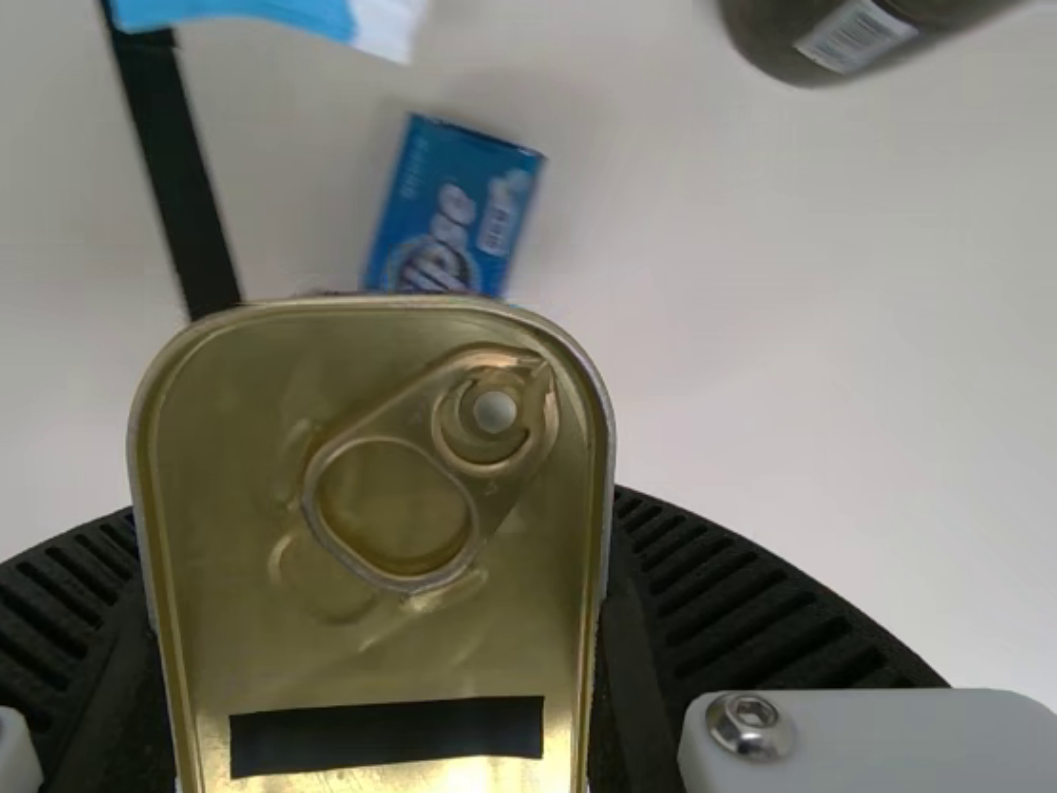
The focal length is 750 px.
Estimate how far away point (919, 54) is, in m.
0.184
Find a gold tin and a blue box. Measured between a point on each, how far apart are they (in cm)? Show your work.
Gold tin: at (375, 476), depth ≈ 8.5 cm
Blue box: at (462, 185), depth ≈ 20.3 cm
Difference in the image plane ≈ 7.7 cm
Depth difference = 20.3 − 8.5 = 11.8 cm
Straight-line distance = √(difference in the image plane² + depth difference²) = √(7.7² + 11.8²) = 14.1 cm
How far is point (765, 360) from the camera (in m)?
0.231
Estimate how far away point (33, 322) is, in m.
0.228
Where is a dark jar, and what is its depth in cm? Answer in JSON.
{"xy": [810, 42], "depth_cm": 19.1}
